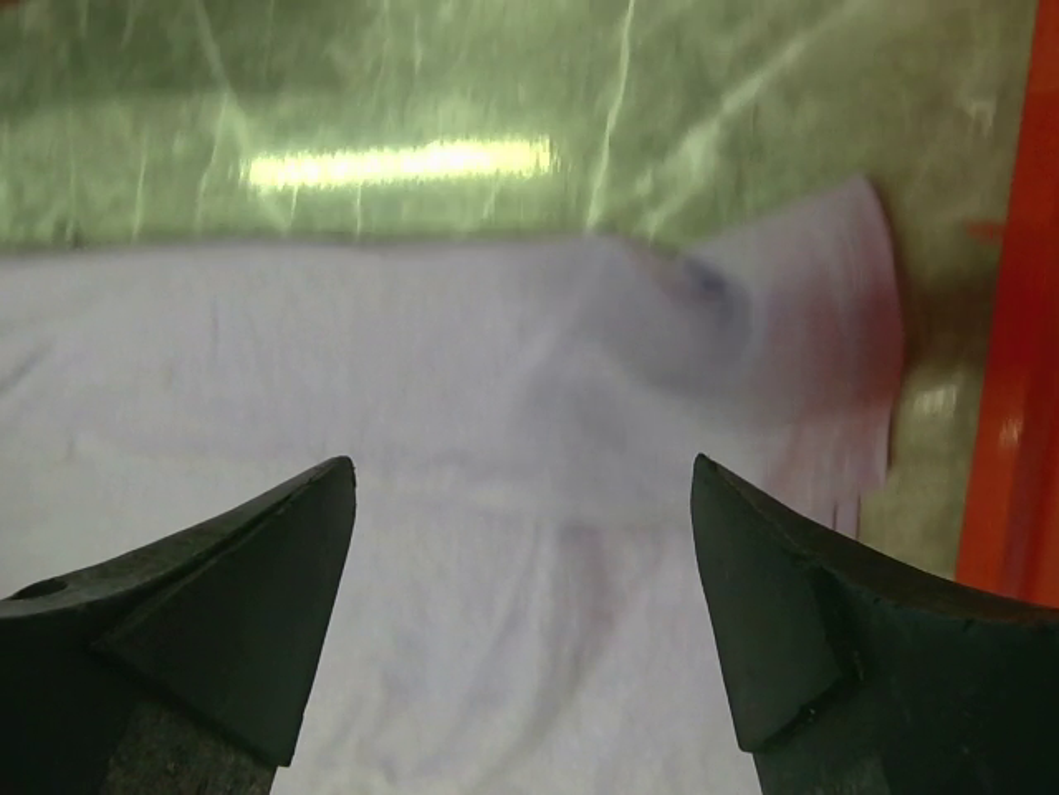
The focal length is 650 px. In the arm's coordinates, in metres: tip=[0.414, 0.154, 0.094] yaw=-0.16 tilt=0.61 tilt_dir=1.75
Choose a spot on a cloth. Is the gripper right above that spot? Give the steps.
Cloth: pixel (523, 396)
Spot straight below the gripper: (581, 382)
Error right in the picture ≈ -0.020 m
Error up in the picture ≈ -0.006 m
Picture right, in the arm's axes = (cos(yaw), sin(yaw)) = (cos(-0.16), sin(-0.16)) = (0.987, -0.159)
Picture up, in the arm's axes = (-sin(yaw), cos(yaw)) = (0.159, 0.987)
Move = error right * picture right + error up * picture up = -0.020 * (0.987, -0.159) + (-0.006) * (0.159, 0.987) = (-0.021, -0.003) m
Goal = tip + move = (0.414, 0.154) + (-0.021, -0.003) = (0.393, 0.151) m
Distance to move = sqrt((-0.021)^2 + (-0.003)^2) = 0.021 m
Lined up (within 0.02 m)? 0.021 >= 0.02, so no
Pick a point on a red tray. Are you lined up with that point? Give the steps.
Red tray: pixel (1010, 550)
Spot straight below the gripper: (581, 382)
Error right in the picture ≈ 0.138 m
Error up in the picture ≈ -0.046 m
Picture right, in the arm's axes = (cos(yaw), sin(yaw)) = (cos(-0.16), sin(-0.16)) = (0.987, -0.159)
Picture up, in the arm's axes = (-sin(yaw), cos(yaw)) = (0.159, 0.987)
Move = error right * picture right + error up * picture up = 0.138 * (0.987, -0.159) + (-0.046) * (0.159, 0.987) = (0.129, -0.067) m
Goal = tip + move = (0.414, 0.154) + (0.129, -0.067) = (0.543, 0.087) m
Distance to move = sqrt(0.129^2 + (-0.067)^2) = 0.145 m
Lined up (within 0.02 m)? 0.145 >= 0.02, so no
